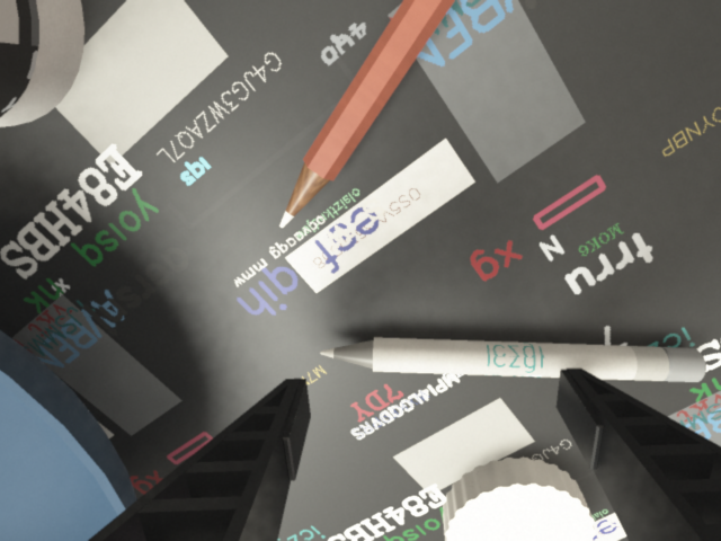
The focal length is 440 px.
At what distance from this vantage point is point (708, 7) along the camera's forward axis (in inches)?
3.94

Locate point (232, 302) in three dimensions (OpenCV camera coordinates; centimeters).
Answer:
(-4.0, 1.0, 14.3)

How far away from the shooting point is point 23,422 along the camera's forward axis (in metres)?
0.163

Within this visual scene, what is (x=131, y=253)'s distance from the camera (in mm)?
139

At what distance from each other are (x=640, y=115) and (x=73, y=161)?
0.506 ft

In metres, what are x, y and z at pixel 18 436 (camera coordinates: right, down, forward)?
(-0.121, 0.059, 0.166)

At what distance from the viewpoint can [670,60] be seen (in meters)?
0.105

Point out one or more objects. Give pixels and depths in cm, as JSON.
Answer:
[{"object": "cap", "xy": [516, 504], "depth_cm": 15.1}, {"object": "pen", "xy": [524, 358], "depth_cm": 13.1}]

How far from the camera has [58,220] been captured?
5.38 inches

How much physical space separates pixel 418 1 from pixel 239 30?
4.5cm

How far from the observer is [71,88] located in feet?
0.399

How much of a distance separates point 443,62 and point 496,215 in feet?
0.142

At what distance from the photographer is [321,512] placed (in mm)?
176

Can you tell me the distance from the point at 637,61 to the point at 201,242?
12.8cm

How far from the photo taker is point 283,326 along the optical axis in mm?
144
